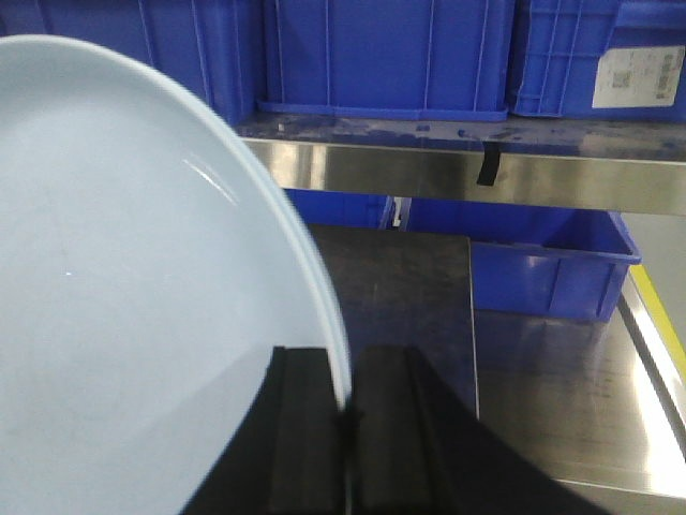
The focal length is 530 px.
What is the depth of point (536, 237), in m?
1.429
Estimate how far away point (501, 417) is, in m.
0.924
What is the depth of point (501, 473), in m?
0.071
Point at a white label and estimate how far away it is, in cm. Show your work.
Pixel: (637, 78)
Endpoints: (638, 47), (639, 107)
Size in the image = √((639 − 638)² + (107 − 47)²) = 60 px
Actual size ≈ 7.6 cm
Distance = focal length × actual size ÷ size in the image = 530 × 7.6 ÷ 60 = 67.1 cm
